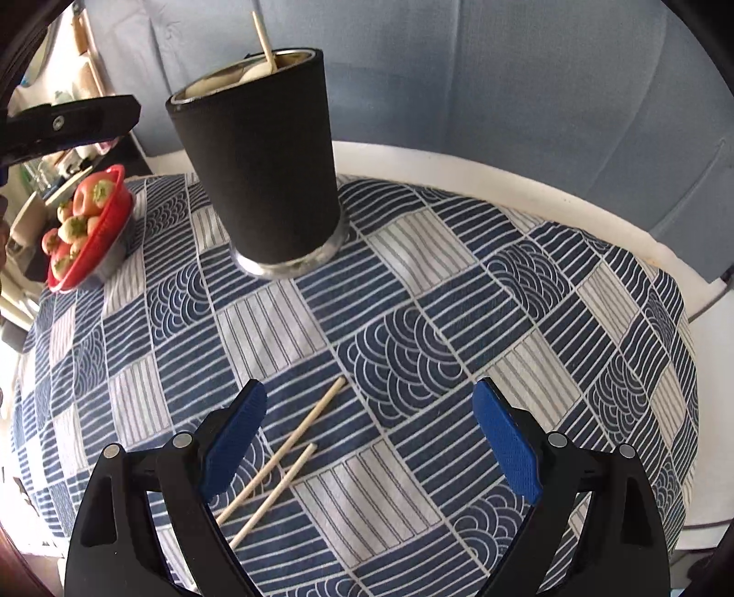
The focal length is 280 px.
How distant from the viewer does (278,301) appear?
0.220 metres

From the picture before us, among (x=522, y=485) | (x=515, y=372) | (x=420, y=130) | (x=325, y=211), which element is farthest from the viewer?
(x=420, y=130)

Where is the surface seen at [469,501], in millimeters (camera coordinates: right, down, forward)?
(69, 131, 146)

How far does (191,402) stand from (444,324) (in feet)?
0.679

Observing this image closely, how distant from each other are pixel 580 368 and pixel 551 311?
0.057 meters

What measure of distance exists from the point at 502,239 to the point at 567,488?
23.7 cm

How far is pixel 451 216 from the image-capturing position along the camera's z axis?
0.843ft

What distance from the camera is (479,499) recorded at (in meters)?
0.146

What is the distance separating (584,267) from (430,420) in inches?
8.76

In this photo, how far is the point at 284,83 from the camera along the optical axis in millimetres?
109

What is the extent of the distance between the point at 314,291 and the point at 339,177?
0.148 m

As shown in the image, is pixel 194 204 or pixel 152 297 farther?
pixel 194 204

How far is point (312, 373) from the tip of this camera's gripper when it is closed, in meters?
0.075

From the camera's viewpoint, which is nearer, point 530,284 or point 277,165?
point 277,165

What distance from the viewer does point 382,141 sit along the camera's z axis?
1.000ft

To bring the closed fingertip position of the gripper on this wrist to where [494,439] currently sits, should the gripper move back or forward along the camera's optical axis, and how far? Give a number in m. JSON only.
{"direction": "back", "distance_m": 0.042}

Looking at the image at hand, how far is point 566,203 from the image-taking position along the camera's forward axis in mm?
268

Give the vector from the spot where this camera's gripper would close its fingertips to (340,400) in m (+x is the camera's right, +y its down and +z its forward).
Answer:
(-0.019, 0.028, 0.054)

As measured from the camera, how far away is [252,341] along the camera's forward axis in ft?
0.670

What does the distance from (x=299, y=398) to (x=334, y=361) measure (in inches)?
1.44

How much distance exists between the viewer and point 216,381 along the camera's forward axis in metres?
0.189

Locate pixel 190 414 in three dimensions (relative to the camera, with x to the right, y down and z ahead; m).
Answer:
(-0.136, 0.085, 0.176)

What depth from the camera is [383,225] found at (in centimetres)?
25.2

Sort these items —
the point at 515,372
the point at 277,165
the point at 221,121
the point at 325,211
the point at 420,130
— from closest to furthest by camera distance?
1. the point at 221,121
2. the point at 277,165
3. the point at 515,372
4. the point at 325,211
5. the point at 420,130

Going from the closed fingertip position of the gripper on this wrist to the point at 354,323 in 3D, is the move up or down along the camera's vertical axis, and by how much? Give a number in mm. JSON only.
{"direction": "up", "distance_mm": 23}

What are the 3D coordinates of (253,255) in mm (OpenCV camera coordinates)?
(-94, -41, 219)

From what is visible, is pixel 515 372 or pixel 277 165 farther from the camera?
pixel 515 372
